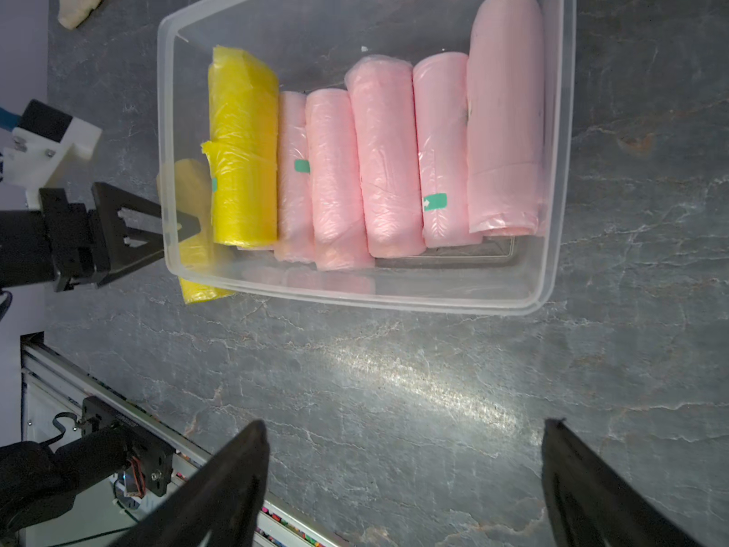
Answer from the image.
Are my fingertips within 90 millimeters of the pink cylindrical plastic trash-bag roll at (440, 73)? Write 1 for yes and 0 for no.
0
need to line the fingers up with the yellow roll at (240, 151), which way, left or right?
left
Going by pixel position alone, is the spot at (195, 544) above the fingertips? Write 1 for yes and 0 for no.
0
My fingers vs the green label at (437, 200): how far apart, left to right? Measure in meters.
right: 0.024
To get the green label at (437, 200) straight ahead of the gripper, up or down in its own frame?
up
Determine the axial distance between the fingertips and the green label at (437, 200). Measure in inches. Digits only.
6.1
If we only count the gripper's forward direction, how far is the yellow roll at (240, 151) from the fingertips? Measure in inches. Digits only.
7.0
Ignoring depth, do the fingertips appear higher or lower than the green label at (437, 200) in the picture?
lower
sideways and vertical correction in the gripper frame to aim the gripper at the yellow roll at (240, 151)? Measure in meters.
left: 0.122 / up: 0.058
